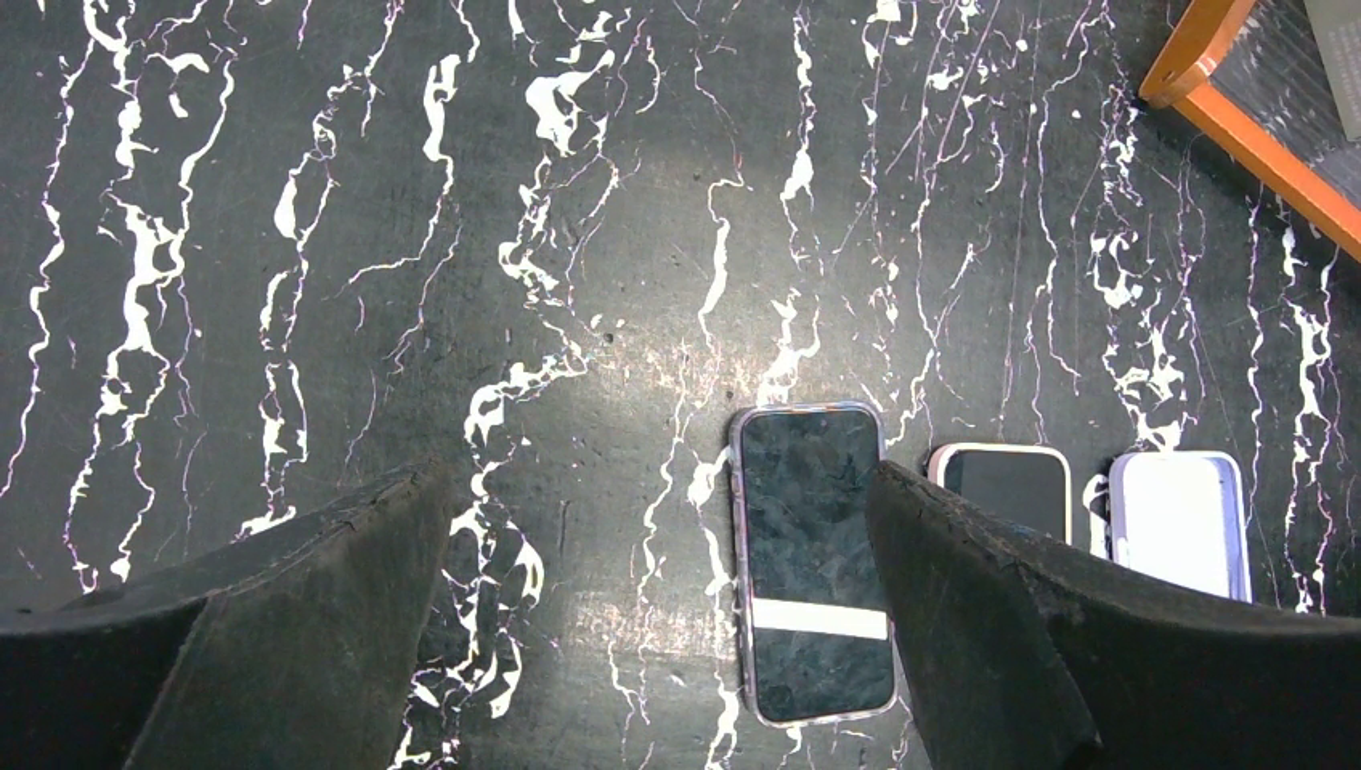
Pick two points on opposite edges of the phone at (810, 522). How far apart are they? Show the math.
True size: about 15.0 cm
Endpoints: (804, 406), (822, 721)
Size in the image = sqrt((822 - 804)^2 + (721 - 406)^2) = 316 px
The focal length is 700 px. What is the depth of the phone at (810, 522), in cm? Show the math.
Depth = focal length * true size / size in the image = 700 * 15.0 / 316 = 33.2 cm
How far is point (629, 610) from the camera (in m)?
0.321
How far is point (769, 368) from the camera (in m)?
0.341
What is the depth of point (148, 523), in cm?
29.0
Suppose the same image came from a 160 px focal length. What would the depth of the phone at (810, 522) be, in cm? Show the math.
Depth = focal length * true size / size in the image = 160 * 15.0 / 316 = 7.6 cm
